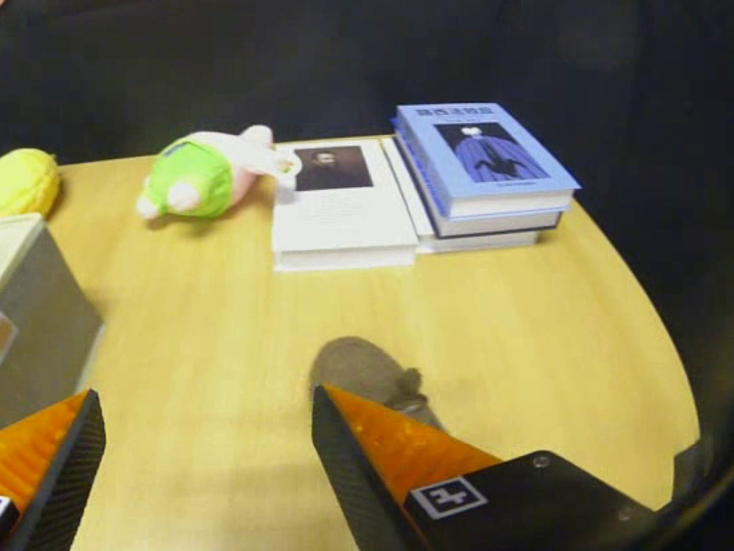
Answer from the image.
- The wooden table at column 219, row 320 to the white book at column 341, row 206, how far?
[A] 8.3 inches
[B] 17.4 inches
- A
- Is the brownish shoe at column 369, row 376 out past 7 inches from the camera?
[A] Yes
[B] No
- A
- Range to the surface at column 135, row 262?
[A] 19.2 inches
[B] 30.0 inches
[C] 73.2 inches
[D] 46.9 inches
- A
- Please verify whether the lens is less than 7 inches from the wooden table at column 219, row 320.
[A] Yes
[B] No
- B
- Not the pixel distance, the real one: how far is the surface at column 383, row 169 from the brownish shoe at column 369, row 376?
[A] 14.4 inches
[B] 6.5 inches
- A
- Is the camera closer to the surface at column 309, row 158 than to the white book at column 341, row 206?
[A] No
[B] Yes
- A
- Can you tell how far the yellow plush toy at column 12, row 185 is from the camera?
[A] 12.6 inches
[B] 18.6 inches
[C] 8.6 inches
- B
